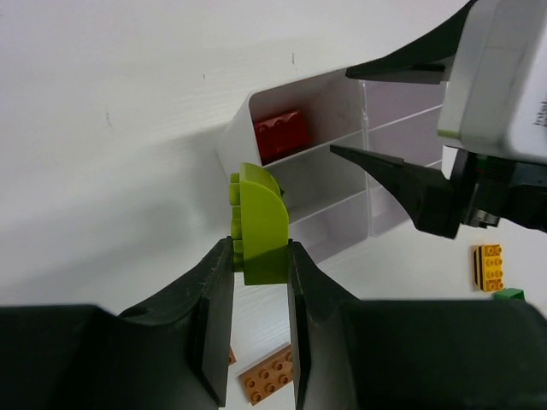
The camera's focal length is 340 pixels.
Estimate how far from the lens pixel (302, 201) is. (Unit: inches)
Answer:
14.5
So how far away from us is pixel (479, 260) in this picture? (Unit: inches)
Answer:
17.7
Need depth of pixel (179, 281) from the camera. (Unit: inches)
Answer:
3.8
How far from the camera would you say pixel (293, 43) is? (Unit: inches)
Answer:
14.9
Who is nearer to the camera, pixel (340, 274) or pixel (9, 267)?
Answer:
pixel (9, 267)
